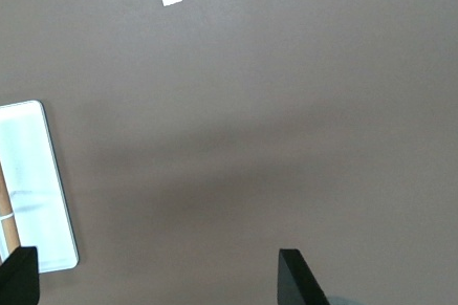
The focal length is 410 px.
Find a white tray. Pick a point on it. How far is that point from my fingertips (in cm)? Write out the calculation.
Where the fingertips would meet: at (160, 256), depth ≈ 16.4 cm
White tray: at (18, 124), depth ≈ 53.7 cm
Ahead = object depth − fingertip depth = 53.7 − 16.4 = 37.3 cm
Right of the fingertips ≈ -21.2 cm
Down from the fingertips ≈ -3.4 cm
Distance = √(ahead² + right² + down²) = √(37.3² + (-21.2)² + (-3.4)²) = 43.0 cm
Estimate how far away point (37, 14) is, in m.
0.52
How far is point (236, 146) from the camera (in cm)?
53.4
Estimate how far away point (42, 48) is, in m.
0.53
